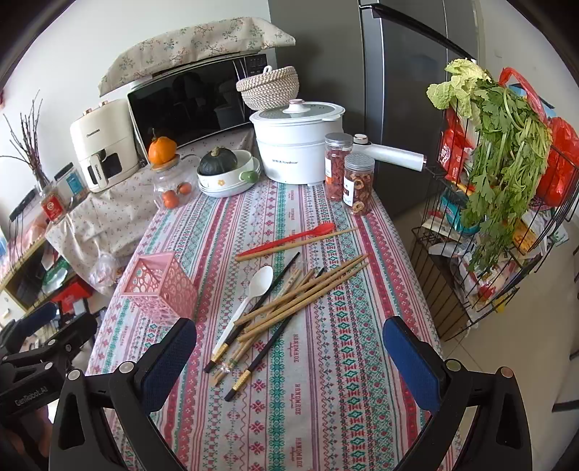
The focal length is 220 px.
Measured from the camera, the farther of the dark squash located at <227, 167> and the white spoon located at <253, 294> is the dark squash.
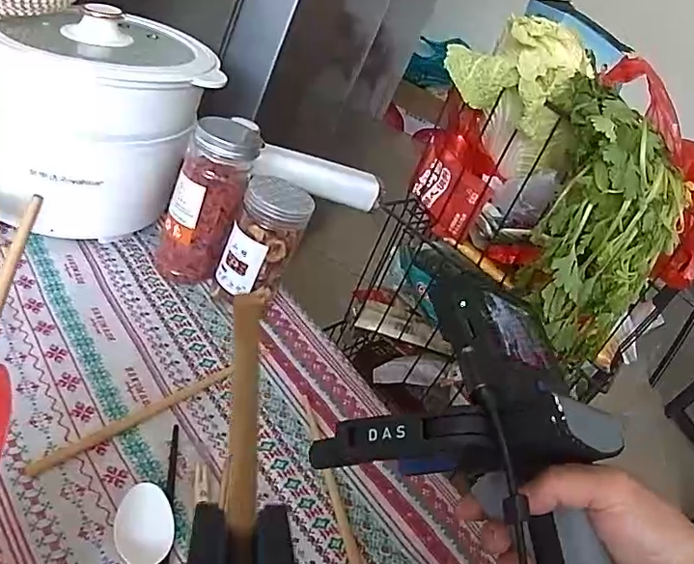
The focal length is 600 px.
Measured from the camera, the farther of the spot at <27, 547> and the spot at <61, 130> is the spot at <61, 130>.
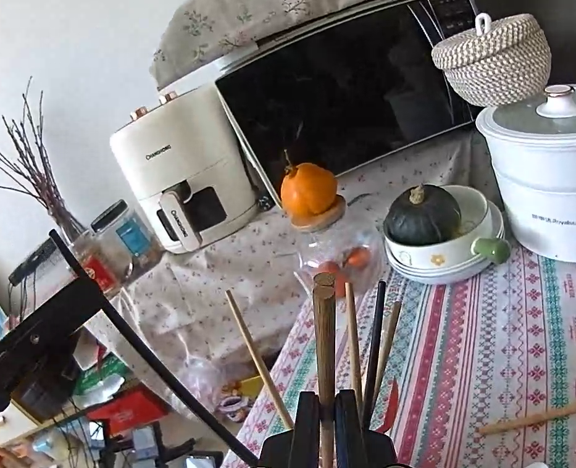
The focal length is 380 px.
Measured from the camera, the farther of the spot at <220, 140> and the spot at <282, 44> is the spot at <220, 140>.
